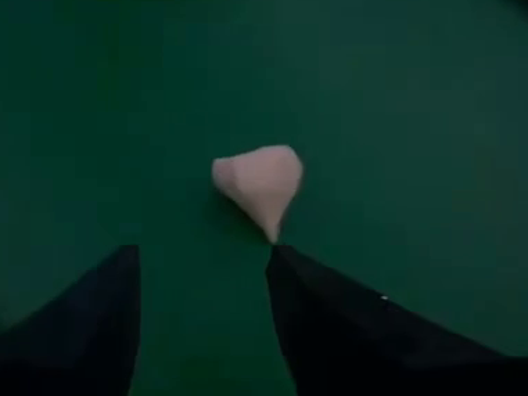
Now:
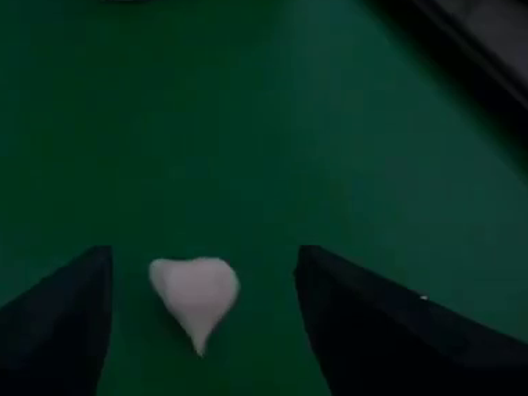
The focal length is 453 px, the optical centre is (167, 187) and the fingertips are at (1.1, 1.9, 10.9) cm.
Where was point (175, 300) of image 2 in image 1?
[243, 191]
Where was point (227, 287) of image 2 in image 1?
[292, 172]
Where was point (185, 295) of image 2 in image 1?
[252, 185]
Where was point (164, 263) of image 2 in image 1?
[226, 160]
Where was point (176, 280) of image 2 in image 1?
[243, 171]
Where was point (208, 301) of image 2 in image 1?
[275, 188]
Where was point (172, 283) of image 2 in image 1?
[239, 174]
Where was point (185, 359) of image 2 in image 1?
[259, 247]
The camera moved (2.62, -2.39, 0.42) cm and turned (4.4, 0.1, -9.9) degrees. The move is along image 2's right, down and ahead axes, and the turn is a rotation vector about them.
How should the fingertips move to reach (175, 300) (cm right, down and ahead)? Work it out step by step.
In image 1: (243, 191)
Lens distortion: small
With the camera's turn undone = (243, 191) rotated by (-4.4, -0.1, 9.9) degrees = (238, 239)
Disparity in x = 238 - 175 = 63 px
Pixels from centre = 238 - 167 = 71 px
Depth = (focal length * move right - pixels from centre * move ahead) / disparity = (453 * 2.62 - 71 * 0.42) / 63 = (1186.86 - 29.82) / 63 = 1157.04 / 63 = 18.4 cm
Right of the camera = (x - centre x) * depth / focal length = (175 - 167) * 18.4 / 453 = 0.3 cm
Down from the camera = (y - centre y) * depth / focal length = (300 - 187) * 18.4 / 453 = 4.6 cm
Offset = (right, down, depth) - fingertips = (0.3, 4.6, 18.4) - (1.1, 1.9, 10.9) = (-0.8, 2.7, 7.5) cm
Between the fingers? no
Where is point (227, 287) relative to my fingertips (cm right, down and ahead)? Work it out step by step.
In image 1: (292, 172)
Lens distortion: small
With the camera's turn undone = (292, 172) rotated by (-4.4, -0.1, 9.9) degrees = (289, 228)
Disparity in x = 289 - 227 = 62 px
Pixels from centre = 289 - 167 = 122 px
Depth = (focal length * move right - pixels from centre * move ahead) / disparity = (453 * 2.62 - 122 * 0.42) / 62 = (1186.86 - 51.24) / 62 = 1135.62 / 62 = 18.3 cm
Right of the camera = (x - centre x) * depth / focal length = (227 - 167) * 18.3 / 453 = 2.4 cm
Down from the camera = (y - centre y) * depth / focal length = (287 - 187) * 18.3 / 453 = 4.0 cm
Offset = (right, down, depth) - fingertips = (2.4, 4.0, 18.3) - (1.1, 1.9, 10.9) = (1.3, 2.1, 7.4) cm
Between the fingers? no
